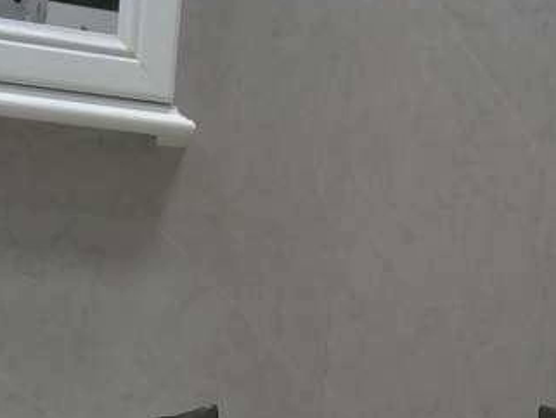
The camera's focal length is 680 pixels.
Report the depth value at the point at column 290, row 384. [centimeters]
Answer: 70.0 cm
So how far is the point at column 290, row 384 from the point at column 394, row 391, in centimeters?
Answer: 11.6 cm
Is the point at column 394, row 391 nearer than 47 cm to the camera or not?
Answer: Nope
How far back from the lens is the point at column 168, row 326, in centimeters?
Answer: 67.7 cm
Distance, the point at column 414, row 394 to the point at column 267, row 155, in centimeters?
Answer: 30.5 cm
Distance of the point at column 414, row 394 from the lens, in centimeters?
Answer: 71.8 cm
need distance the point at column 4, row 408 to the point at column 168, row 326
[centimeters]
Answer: 17.0 cm
